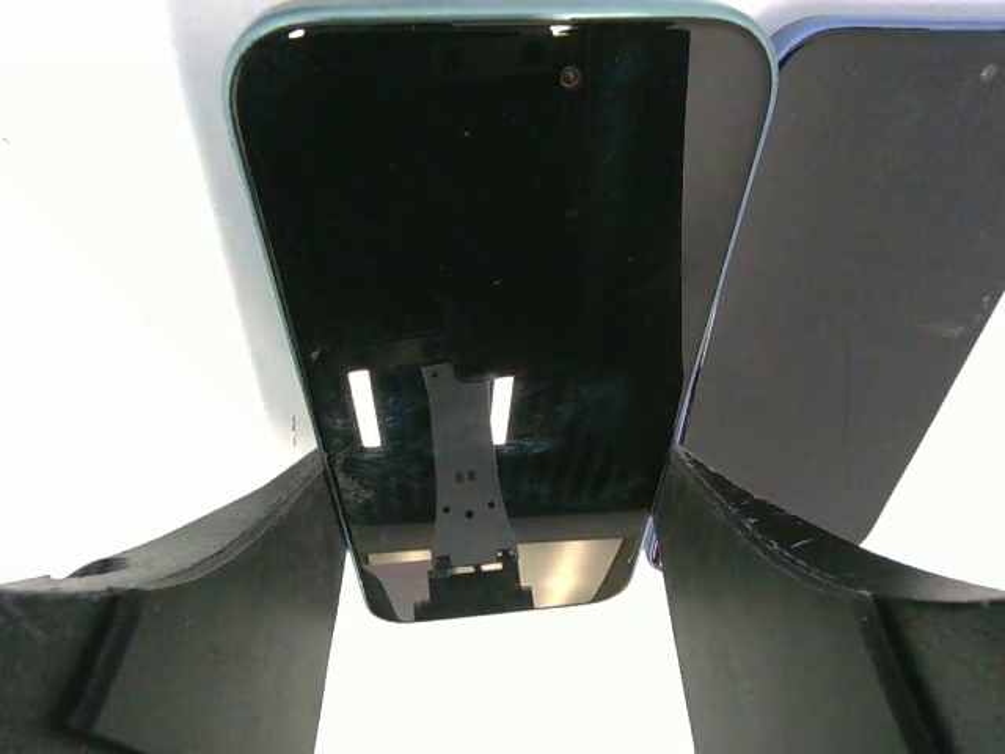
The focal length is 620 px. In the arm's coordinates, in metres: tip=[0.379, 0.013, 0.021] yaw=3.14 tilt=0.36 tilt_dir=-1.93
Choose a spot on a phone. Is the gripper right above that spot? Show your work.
Phone: at (473, 299)
Where the gripper would land: (504, 450)
Offset right in the image ≈ -0.007 m
Offset up in the image ≈ 0.049 m
Image right, in the arm's axes = (cos(yaw), sin(yaw)) = (cos(3.14), sin(3.14)) = (-1.000, 0.002)
Image up, in the arm's axes = (-sin(yaw), cos(yaw)) = (-0.002, -1.000)
Move = offset right × image right + offset up × image up = -0.007 × (-1.000, 0.002) + 0.049 × (-0.002, -1.000) = (0.007, -0.049) m
Target = tip + move = (0.379, 0.013) + (0.007, -0.049) = (0.386, -0.036) m
Length of the move = √(0.007² + (-0.049)²) = 0.049 m
Lined up (within 0.02 m)? 0.049 ≥ 0.02, so no
